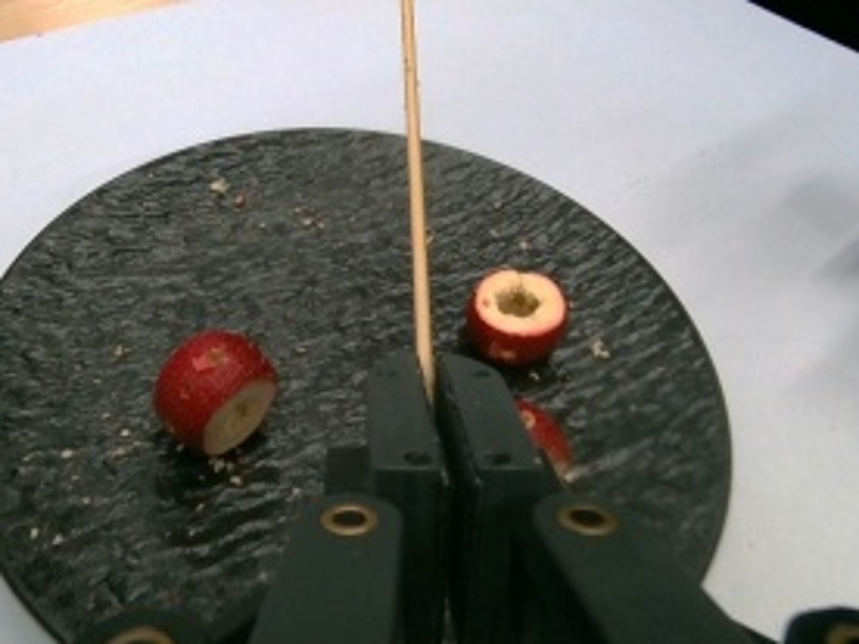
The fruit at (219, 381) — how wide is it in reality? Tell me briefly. The estimated width of the fruit at (219, 381) is 2.9 centimetres.
